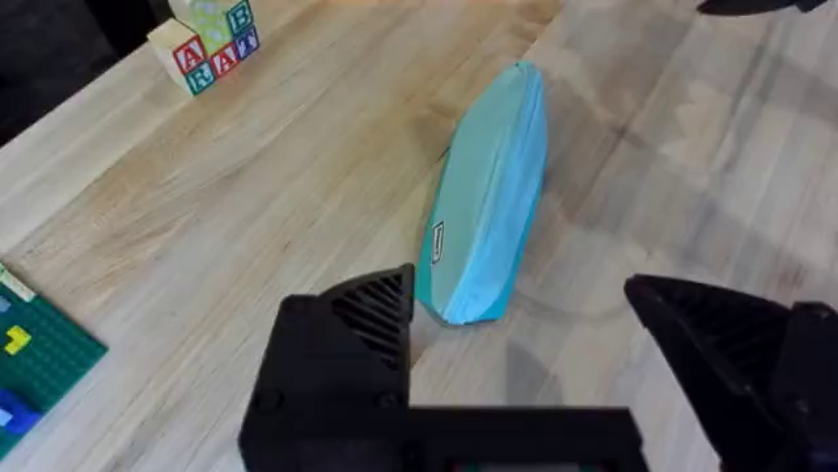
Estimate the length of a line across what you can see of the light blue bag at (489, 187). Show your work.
True span ≈ 23.1 cm
Endpoints: (450, 323), (527, 61)
Apparent span = √((527 - 450)² + (323 - 61)²) = 273 px
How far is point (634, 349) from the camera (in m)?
0.396
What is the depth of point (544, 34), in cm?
54.1
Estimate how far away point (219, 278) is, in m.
0.391
